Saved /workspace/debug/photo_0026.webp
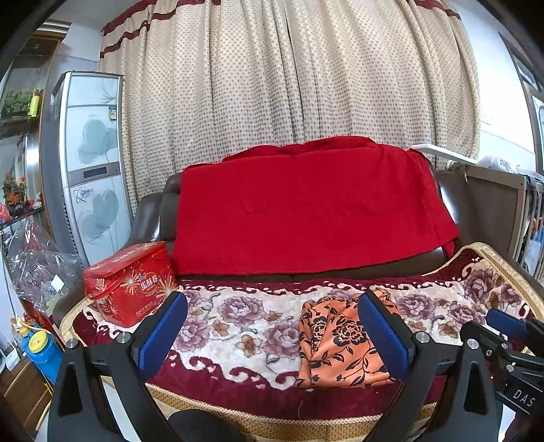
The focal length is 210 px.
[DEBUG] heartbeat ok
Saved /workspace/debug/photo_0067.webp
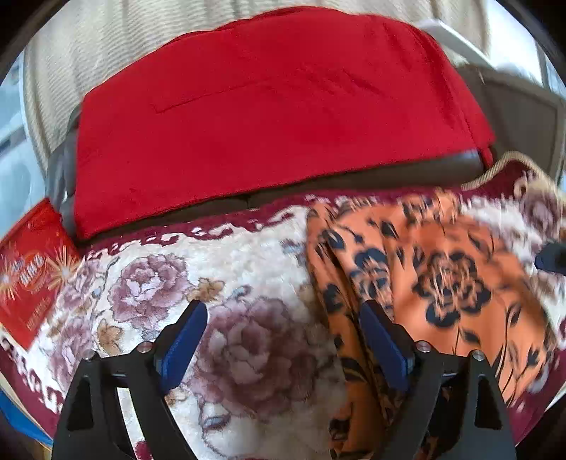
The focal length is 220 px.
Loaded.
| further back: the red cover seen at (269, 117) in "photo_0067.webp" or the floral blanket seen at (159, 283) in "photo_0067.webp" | red cover |
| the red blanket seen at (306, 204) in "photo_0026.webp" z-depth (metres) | 0.792 |
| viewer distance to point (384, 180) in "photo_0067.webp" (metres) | 0.379 |
